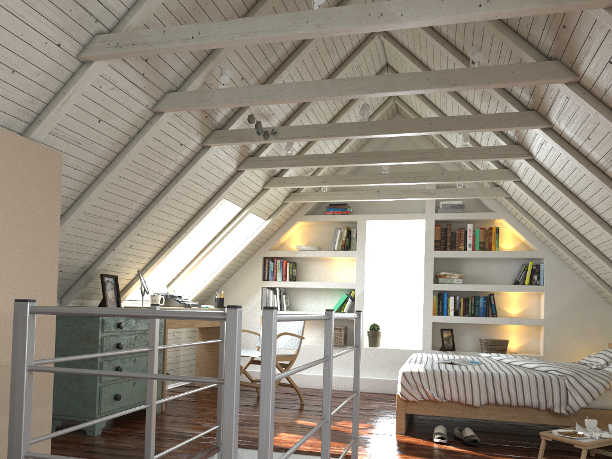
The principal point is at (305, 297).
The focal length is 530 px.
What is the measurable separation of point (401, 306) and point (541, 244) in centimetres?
152

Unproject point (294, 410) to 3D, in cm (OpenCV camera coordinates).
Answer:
(-9, 92, 426)

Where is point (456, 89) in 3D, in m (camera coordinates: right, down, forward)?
(0.71, -0.98, 2.47)

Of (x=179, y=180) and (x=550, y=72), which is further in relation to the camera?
(x=179, y=180)

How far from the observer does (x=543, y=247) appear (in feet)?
16.6

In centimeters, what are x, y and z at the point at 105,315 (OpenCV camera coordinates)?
(-56, 5, 146)

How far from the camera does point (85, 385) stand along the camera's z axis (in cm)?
327

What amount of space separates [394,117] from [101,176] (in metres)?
3.44

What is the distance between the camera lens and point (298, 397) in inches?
193

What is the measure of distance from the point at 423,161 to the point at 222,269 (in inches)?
97.8

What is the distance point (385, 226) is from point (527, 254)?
1450mm

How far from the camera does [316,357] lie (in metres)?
5.58

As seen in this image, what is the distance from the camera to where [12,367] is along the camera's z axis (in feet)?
5.25

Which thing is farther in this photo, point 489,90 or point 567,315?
point 567,315

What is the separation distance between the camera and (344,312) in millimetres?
5639

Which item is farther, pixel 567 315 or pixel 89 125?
pixel 567 315

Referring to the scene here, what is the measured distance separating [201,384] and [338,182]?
98.0 inches

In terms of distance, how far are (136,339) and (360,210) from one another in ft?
9.84

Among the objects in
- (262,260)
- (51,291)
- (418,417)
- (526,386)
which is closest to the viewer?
(51,291)

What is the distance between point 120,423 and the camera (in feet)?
11.9

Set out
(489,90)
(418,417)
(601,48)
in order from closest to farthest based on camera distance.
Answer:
1. (601,48)
2. (489,90)
3. (418,417)

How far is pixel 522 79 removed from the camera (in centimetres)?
237

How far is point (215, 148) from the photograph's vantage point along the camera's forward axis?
11.5 feet
